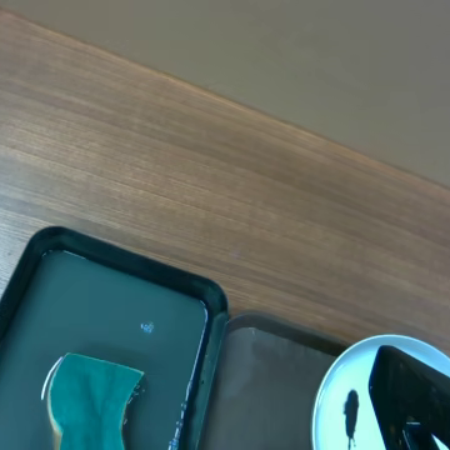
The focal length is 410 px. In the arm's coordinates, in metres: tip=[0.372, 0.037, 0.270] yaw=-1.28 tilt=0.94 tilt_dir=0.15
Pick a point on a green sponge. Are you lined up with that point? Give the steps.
Green sponge: pixel (91, 383)
Going straight down, the gripper lands at: (101, 412)
Error right in the image: about -0.010 m
Error up in the image: about 0.022 m
Image right, in the arm's axes = (cos(yaw), sin(yaw)) = (cos(-1.28), sin(-1.28)) = (0.287, -0.958)
Image up, in the arm's axes = (-sin(yaw), cos(yaw)) = (0.958, 0.287)
Move = error right * image right + error up * image up = -0.010 * (0.287, -0.958) + 0.022 * (0.958, 0.287) = (0.018, 0.016) m
Target = tip + move = (0.372, 0.037) + (0.018, 0.016) = (0.390, 0.053) m
Distance to move = sqrt(0.018^2 + 0.016^2) = 0.024 m
Lined up (within 0.02 m)? 0.024 >= 0.02, so no
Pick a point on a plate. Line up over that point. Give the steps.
Plate: pixel (348, 374)
Going straight down, the gripper lands at: (101, 412)
Error right in the image: about 0.225 m
Error up in the image: about 0.037 m
Image right, in the arm's axes = (cos(yaw), sin(yaw)) = (cos(-1.28), sin(-1.28)) = (0.287, -0.958)
Image up, in the arm's axes = (-sin(yaw), cos(yaw)) = (0.958, 0.287)
Move = error right * image right + error up * image up = 0.225 * (0.287, -0.958) + 0.037 * (0.958, 0.287) = (0.100, -0.205) m
Target = tip + move = (0.372, 0.037) + (0.100, -0.205) = (0.472, -0.168) m
Distance to move = sqrt(0.100^2 + (-0.205)^2) = 0.228 m
Lined up before moving (within 0.02 m)? 0.228 >= 0.02, so no
